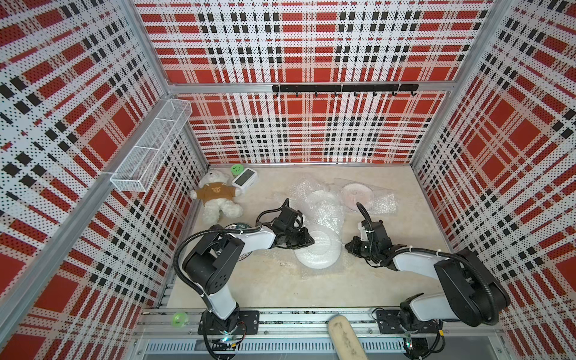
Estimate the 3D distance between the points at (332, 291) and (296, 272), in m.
0.15
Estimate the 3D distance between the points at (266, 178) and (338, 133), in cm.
44.9
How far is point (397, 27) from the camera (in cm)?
76.5
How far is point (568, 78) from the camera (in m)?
0.55
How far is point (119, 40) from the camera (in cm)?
69.6
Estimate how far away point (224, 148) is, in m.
1.19
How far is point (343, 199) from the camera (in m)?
1.04
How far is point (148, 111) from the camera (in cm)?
81.8
